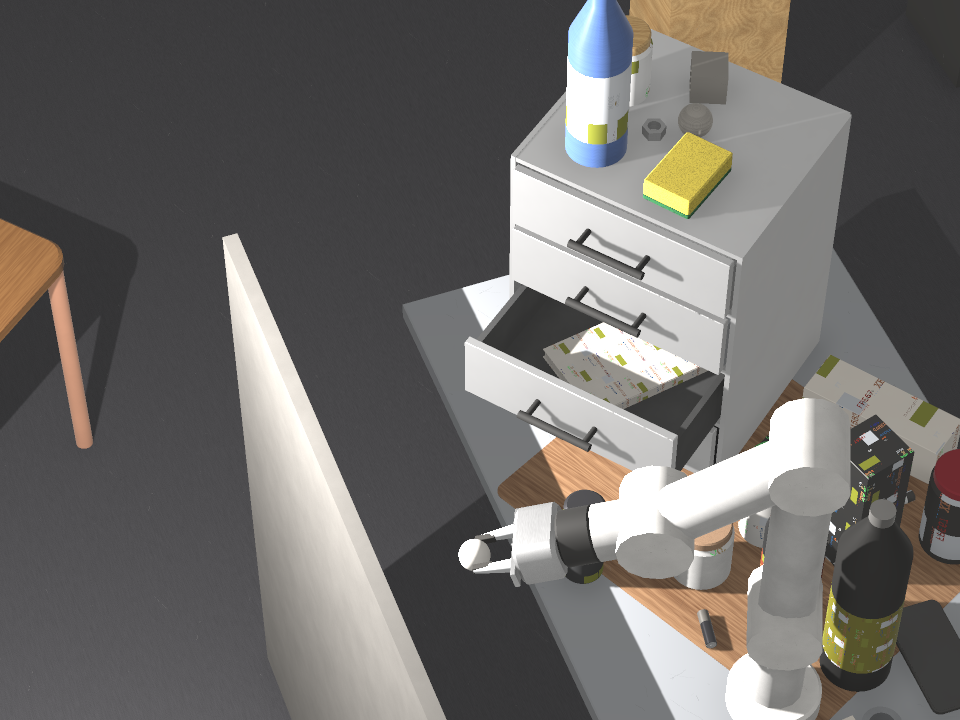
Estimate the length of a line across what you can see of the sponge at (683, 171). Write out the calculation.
Physical size ≈ 7.1 cm
Edges: (665, 156), (709, 194)
Size in the image = √((709 - 665)² + (194 - 156)²) = 58 px
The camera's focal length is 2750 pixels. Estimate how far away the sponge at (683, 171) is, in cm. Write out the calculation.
Depth = focal length · physical size / size in the image = 2750 · 7.1 / 58 = 336.6 cm
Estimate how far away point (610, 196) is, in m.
3.30
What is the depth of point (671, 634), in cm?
341.4
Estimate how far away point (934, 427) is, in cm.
353.9
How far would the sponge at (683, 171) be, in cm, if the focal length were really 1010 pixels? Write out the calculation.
Depth = focal length · physical size / size in the image = 1010 · 7.1 / 58 = 123.6 cm
